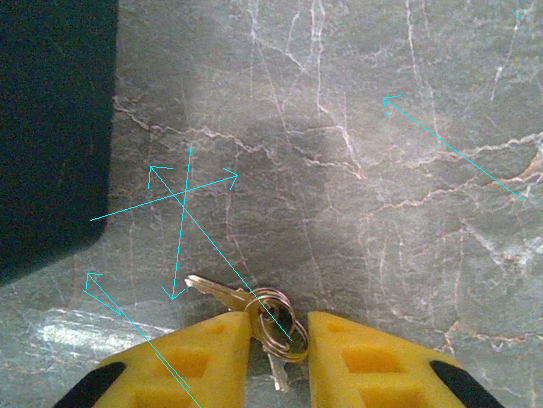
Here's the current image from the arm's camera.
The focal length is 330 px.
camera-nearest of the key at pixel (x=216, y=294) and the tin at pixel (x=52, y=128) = The tin.
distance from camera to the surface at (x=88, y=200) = 7.9 cm.
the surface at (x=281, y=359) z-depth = 9.4 cm.
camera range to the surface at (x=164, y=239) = 9.1 cm.
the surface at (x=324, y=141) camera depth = 8.8 cm.
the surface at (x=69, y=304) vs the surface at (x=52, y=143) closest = The surface at (x=52, y=143).
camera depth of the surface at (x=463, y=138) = 8.9 cm.
